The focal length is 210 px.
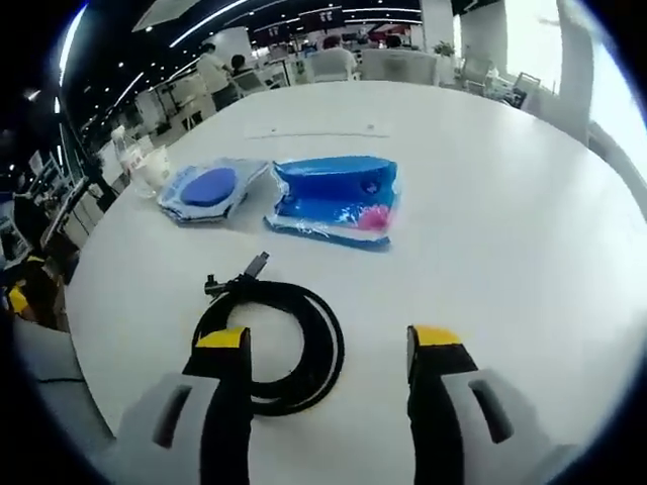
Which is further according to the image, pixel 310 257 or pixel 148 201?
pixel 148 201

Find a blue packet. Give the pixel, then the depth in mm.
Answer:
[333,197], 213 mm

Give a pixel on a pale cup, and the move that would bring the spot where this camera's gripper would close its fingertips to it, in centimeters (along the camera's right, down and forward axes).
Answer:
(152, 170), offset (-32.1, -17.6, 14.1)

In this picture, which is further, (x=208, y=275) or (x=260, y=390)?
(x=208, y=275)

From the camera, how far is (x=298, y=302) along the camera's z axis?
15.2cm

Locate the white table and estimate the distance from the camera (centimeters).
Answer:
[485, 202], 20.1 centimeters

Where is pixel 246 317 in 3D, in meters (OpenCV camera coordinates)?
(-0.067, 0.065, 0.158)

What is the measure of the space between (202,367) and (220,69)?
3.61 m

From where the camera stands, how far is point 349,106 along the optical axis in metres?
0.46

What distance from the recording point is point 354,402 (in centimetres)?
10.9

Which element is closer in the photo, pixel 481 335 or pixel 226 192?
pixel 481 335

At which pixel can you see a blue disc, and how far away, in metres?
(209,190), 0.260 metres

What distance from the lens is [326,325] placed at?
0.458 ft

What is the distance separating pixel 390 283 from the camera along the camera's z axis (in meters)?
0.16

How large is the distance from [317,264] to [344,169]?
0.09 metres

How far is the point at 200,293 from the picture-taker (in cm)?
17.8

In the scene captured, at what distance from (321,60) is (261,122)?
2125 mm

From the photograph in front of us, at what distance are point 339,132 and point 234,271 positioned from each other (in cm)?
29.6

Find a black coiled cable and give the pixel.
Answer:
[278, 349]

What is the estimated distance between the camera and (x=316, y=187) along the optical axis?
21.0 cm

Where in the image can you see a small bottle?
(126, 152)

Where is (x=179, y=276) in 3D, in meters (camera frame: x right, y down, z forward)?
(-0.166, 0.042, 0.196)

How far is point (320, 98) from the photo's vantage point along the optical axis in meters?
0.55
